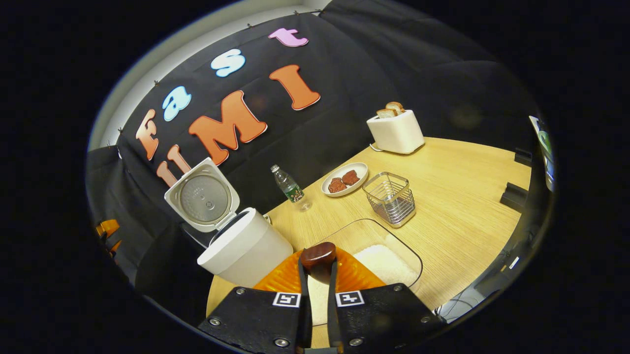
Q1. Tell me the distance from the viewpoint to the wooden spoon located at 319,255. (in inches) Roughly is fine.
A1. 4

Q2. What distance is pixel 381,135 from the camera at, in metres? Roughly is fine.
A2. 0.56

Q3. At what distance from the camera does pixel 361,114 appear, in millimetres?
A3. 760

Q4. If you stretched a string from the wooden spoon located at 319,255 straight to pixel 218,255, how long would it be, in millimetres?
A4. 259

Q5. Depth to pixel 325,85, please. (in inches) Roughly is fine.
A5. 27

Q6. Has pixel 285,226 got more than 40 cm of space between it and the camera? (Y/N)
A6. Y

